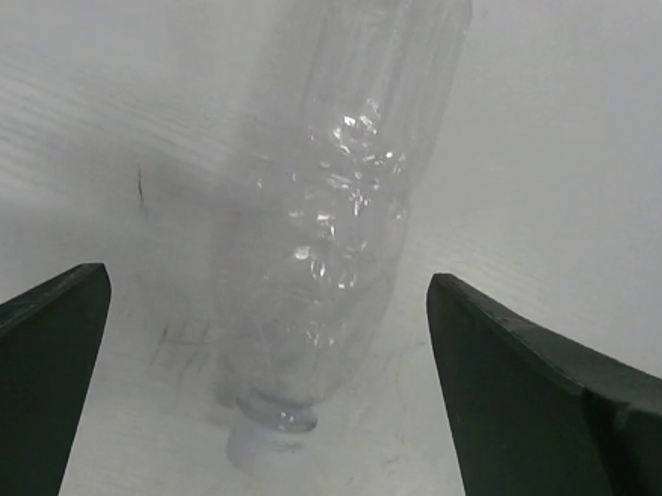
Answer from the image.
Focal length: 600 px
Prompt: Which is the more distant of the spot at 549,440 and the spot at 658,259?
a. the spot at 658,259 b. the spot at 549,440
Response: a. the spot at 658,259

Prompt: distance camera the spot at 567,295
a. 500 millimeters b. 209 millimeters c. 135 millimeters d. 323 millimeters
Response: d. 323 millimeters

Prompt: Is the spot at 411,89 in front of the spot at 588,168, as seen from the camera?
a. Yes b. No
Response: a. Yes

Prompt: How far into the scene is the spot at 257,396, counting from the camera?
a. 591 millimeters b. 364 millimeters c. 959 millimeters d. 224 millimeters
Response: d. 224 millimeters

